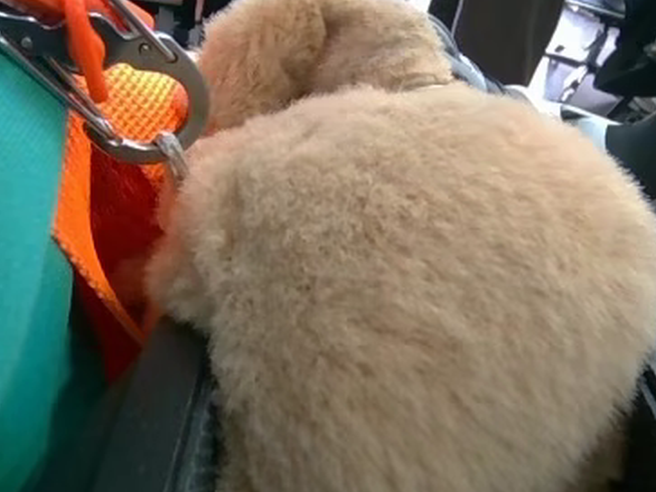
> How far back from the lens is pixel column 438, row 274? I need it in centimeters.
6.5 centimeters
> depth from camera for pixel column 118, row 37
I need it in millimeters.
89 millimeters
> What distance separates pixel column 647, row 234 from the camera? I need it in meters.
0.072 meters
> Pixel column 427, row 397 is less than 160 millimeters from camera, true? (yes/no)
yes
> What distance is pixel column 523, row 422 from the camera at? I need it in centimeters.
6.5 centimeters
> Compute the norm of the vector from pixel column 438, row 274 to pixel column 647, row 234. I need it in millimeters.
24 millimeters
